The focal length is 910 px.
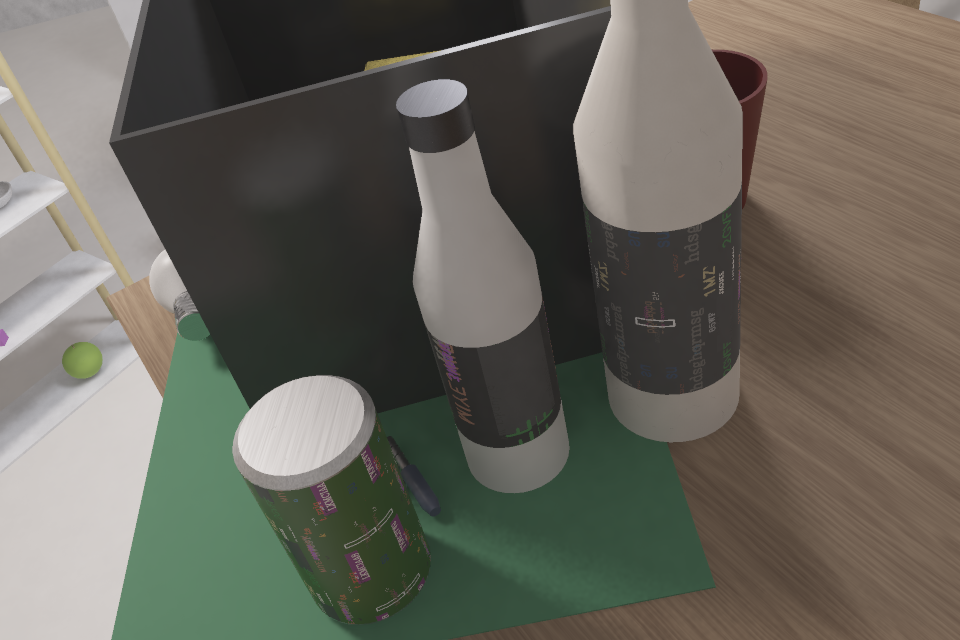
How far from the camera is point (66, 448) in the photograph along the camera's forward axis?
191.0cm

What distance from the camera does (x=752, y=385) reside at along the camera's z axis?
534mm

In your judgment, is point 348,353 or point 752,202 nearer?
point 348,353

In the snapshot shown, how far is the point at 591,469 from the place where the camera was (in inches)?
20.06

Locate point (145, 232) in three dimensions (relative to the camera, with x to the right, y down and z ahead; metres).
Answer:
(-0.909, -0.238, 2.476)

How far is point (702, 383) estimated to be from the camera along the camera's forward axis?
1.583 feet

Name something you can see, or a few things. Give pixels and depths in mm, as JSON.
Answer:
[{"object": "can", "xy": [334, 497], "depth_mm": 393}]

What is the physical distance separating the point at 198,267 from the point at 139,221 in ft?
7.249

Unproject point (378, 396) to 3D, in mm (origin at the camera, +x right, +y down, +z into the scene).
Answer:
(-63, 47, 562)

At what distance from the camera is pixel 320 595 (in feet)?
1.474

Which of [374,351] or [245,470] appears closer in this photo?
[245,470]

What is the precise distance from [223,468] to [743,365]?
1.060 ft

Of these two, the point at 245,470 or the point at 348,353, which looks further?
the point at 348,353

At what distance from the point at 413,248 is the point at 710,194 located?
167mm

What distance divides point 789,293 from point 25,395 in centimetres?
192.0

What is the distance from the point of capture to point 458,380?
0.453m

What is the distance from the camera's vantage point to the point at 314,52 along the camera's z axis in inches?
31.59

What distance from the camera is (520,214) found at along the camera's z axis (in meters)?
0.495
